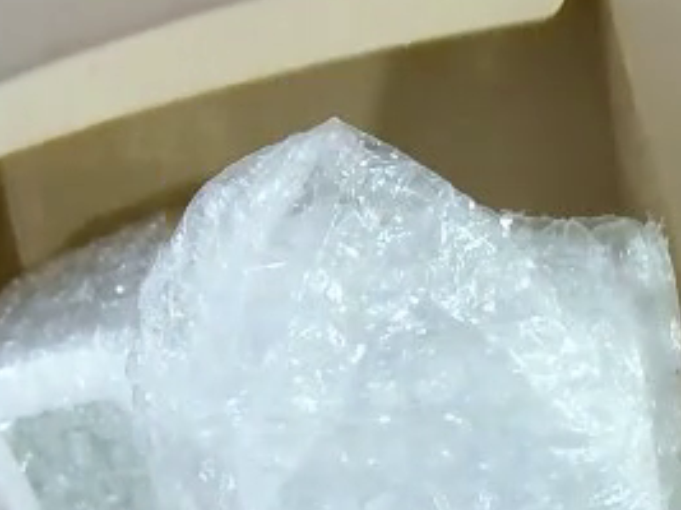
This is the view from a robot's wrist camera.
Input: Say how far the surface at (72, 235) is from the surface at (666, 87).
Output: I'd say 172 millimeters.
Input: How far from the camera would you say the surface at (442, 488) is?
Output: Close to 96 millimeters.
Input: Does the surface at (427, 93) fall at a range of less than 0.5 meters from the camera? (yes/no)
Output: Yes.
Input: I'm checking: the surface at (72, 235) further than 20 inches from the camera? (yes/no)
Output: No.
